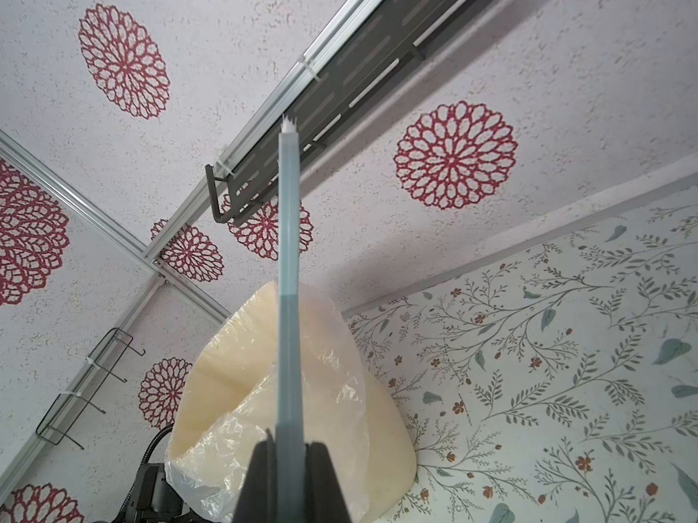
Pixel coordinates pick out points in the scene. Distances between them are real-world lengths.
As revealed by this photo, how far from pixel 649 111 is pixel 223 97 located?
57.9 centimetres

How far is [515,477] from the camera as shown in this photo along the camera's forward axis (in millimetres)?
398

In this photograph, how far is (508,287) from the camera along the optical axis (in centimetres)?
56.7

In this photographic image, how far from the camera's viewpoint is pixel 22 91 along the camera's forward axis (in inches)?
24.37

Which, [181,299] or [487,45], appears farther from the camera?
[181,299]

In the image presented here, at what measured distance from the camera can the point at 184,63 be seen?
529 mm

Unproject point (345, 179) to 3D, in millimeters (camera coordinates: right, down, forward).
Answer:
(-11, -137, 627)

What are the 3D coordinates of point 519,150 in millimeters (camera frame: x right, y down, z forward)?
(237, -149, 547)

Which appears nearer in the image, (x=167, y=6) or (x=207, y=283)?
(x=167, y=6)

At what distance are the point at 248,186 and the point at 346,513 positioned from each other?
548mm

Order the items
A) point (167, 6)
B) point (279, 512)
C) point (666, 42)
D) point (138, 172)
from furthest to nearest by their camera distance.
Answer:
point (138, 172), point (167, 6), point (666, 42), point (279, 512)

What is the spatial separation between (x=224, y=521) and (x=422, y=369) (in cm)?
34.5

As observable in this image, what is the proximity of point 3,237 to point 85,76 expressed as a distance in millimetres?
404

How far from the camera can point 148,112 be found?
60.0cm

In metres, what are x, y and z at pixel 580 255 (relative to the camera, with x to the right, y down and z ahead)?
(0.301, -0.007, 0.522)

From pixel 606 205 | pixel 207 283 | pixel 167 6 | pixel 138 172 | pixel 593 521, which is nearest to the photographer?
pixel 593 521

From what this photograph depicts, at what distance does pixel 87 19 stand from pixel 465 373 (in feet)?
2.570

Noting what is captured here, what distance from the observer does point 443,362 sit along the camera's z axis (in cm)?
55.4

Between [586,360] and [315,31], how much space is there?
50.2cm

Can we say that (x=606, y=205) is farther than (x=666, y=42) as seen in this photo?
Yes

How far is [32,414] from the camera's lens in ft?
1.981

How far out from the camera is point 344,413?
1.186 feet

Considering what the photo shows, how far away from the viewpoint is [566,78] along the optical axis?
0.477m
